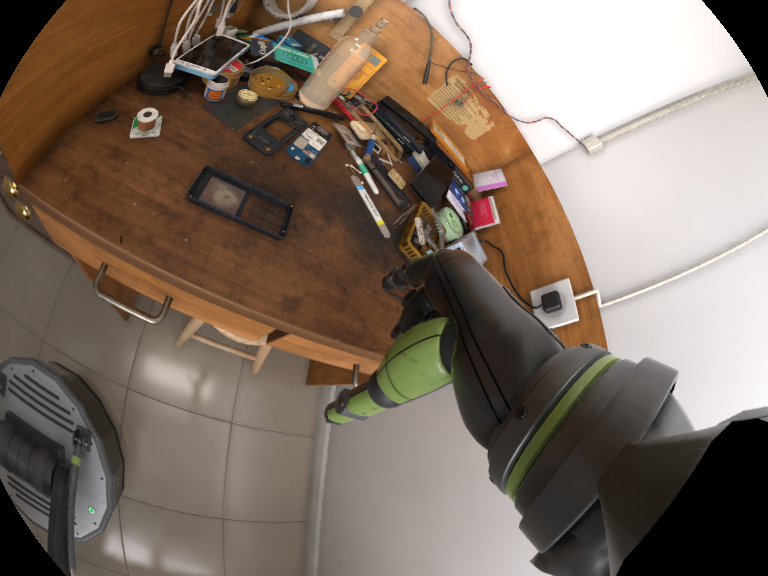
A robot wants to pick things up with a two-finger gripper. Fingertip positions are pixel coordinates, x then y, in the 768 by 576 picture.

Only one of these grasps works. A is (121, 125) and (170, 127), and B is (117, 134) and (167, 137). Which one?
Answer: A

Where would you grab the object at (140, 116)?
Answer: [[128, 126], [164, 122]]

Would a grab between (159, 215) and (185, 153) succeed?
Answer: No

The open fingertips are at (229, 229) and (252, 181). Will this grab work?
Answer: Yes

